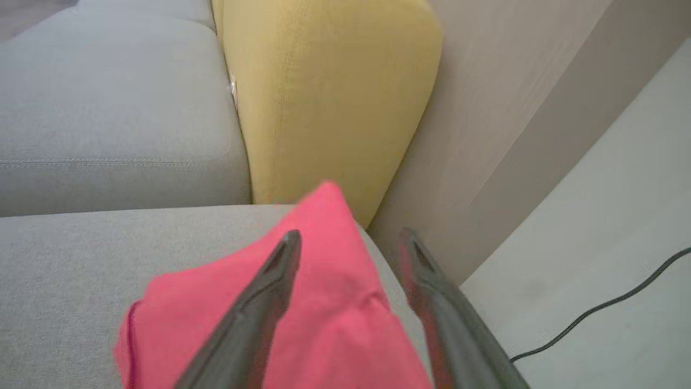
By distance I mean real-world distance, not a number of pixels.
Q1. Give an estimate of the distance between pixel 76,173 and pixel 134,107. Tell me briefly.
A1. It comes to 190 millimetres.

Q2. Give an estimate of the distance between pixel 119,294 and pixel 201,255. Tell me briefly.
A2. It comes to 81 millimetres.

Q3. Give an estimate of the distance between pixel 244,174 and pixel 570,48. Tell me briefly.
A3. It comes to 565 millimetres.

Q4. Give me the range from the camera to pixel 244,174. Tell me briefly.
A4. Around 562 millimetres.

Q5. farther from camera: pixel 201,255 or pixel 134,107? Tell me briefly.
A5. The farther one is pixel 134,107.

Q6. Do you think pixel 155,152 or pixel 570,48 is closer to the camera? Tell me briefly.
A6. Pixel 570,48 is closest.

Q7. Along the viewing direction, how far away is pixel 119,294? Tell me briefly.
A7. Looks like 243 millimetres.

